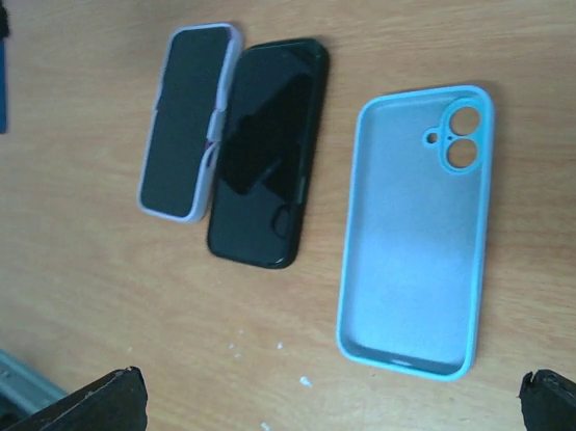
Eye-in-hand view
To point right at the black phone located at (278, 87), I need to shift 1.5 inches left and 1.9 inches up.
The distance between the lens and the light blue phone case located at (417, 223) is 8.9 inches.
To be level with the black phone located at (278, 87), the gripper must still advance 8.6 inches.
